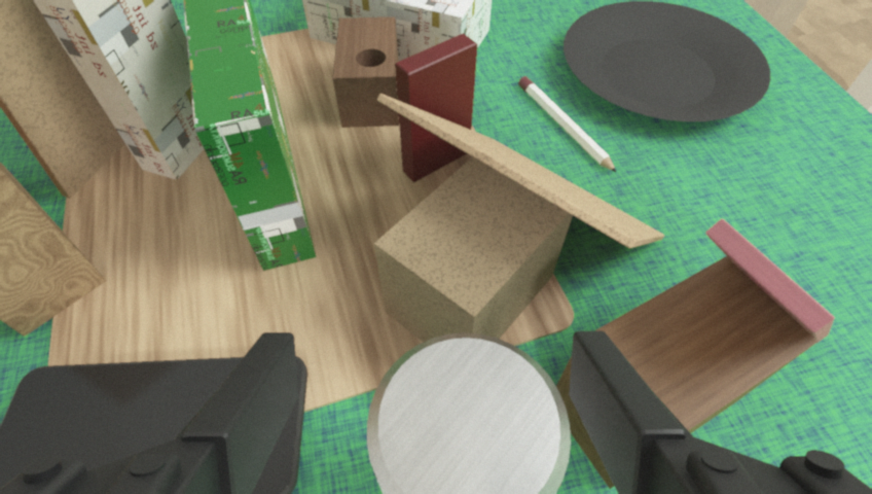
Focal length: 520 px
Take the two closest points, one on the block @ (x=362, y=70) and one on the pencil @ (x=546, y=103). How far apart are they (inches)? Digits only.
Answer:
4.1
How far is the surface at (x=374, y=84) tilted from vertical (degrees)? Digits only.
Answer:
0
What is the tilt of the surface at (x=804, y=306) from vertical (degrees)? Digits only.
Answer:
48
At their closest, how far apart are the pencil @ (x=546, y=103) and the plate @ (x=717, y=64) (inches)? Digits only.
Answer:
1.1
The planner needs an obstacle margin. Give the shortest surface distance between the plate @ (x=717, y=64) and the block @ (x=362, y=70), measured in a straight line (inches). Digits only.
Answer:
5.7
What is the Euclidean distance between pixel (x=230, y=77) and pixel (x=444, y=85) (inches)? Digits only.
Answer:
5.2
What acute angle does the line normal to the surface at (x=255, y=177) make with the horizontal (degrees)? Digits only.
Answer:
0
